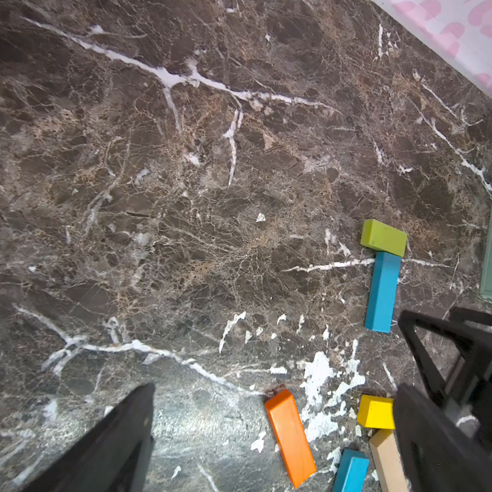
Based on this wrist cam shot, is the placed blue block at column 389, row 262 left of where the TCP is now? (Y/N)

N

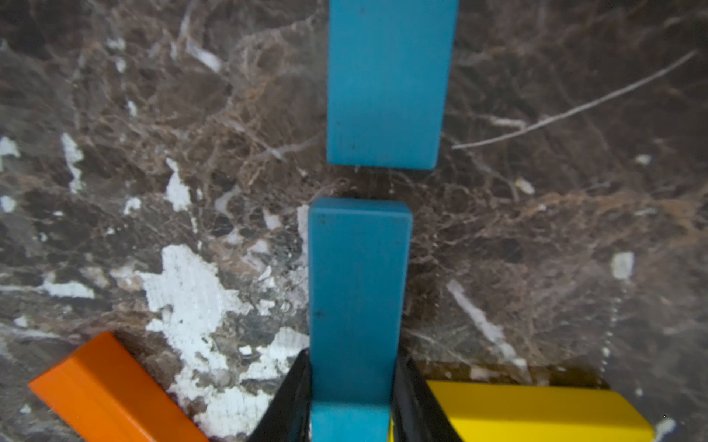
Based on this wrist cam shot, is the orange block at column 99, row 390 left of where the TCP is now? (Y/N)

Y

